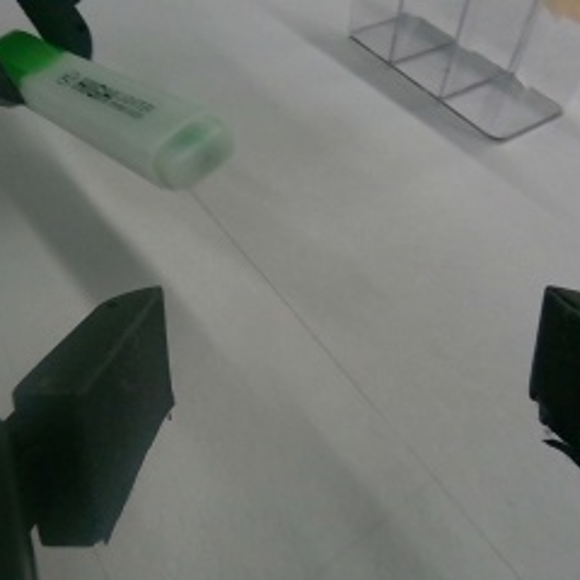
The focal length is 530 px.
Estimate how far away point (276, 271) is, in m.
0.209
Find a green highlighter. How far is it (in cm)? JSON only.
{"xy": [138, 124], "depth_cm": 14.2}
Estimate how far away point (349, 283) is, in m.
0.208
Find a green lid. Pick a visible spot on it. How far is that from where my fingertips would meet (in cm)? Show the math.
Where the fingertips would meet: at (345, 320), depth ≈ 11.2 cm
Green lid: at (25, 54), depth ≈ 17.5 cm
Ahead = object depth − fingertip depth = 17.5 − 11.2 = 6.3 cm
Right of the fingertips ≈ -10.2 cm
Down from the fingertips ≈ -8.5 cm
Total distance = √(ahead² + right² + down²) = √(6.3² + (-10.2)² + (-8.5)²) = 14.7 cm
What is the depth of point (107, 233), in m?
0.215
